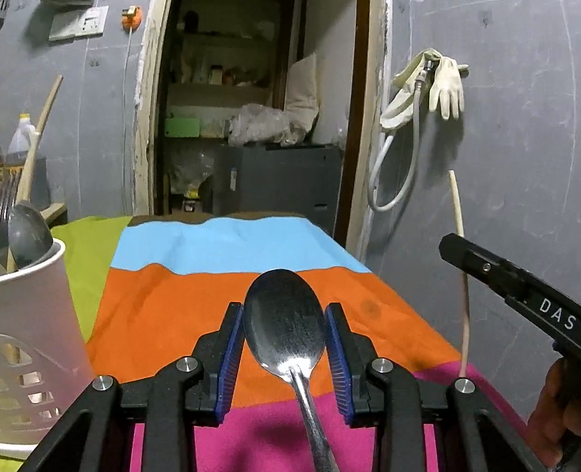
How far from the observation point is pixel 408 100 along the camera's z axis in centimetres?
73.5

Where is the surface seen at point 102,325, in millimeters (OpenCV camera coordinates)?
(-178, 85, 218)

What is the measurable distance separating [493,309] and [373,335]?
0.585 m

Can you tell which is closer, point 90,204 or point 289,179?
point 90,204

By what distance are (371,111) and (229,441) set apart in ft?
3.162

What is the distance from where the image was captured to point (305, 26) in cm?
158.6

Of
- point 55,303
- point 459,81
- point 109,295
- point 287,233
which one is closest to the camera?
point 55,303

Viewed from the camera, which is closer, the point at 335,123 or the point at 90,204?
the point at 90,204

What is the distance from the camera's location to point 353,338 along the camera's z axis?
96 millimetres

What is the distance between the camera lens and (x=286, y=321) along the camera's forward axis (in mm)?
109

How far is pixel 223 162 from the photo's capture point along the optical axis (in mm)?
1342

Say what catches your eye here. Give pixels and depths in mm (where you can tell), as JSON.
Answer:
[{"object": "chopstick", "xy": [465, 311]}, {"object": "steel spoon", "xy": [285, 332], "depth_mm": 107}, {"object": "striped cloth", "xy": [169, 311], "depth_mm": 260}, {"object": "open doorway", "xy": [261, 88], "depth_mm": 1891}]

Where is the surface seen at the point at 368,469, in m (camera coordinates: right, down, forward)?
(0.051, 0.147, 0.130)

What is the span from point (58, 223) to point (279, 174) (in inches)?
34.59

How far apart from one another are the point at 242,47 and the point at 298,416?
2.193 meters

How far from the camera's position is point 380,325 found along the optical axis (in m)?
0.284

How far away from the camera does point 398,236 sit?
971 millimetres

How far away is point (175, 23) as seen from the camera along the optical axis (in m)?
1.177
